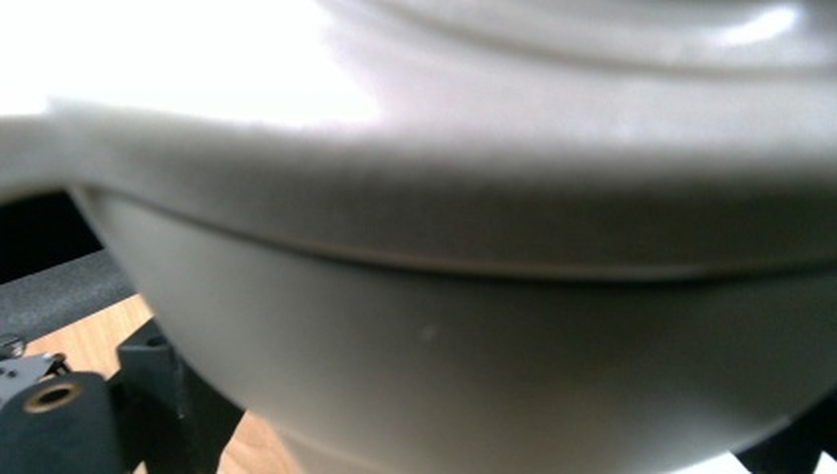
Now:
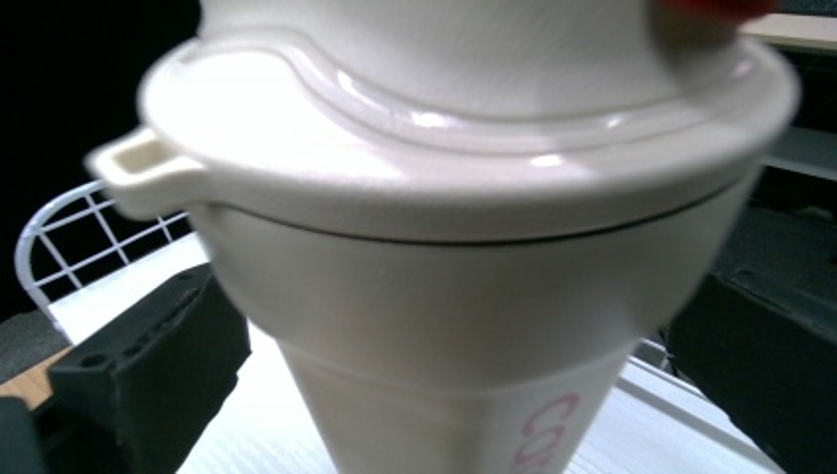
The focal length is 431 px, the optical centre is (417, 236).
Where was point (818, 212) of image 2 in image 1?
out of view
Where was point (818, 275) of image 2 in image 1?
out of view
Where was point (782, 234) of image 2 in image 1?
out of view
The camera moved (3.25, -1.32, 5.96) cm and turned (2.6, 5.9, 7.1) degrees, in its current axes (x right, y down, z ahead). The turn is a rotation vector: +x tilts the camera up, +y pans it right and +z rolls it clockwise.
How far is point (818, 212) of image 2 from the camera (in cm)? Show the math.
Same point in image 1: out of view, so can't triangulate
Estimated depth ~ 166.2 cm
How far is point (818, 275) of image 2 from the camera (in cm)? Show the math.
Same point in image 1: out of view, so can't triangulate
Estimated depth ~ 137.4 cm
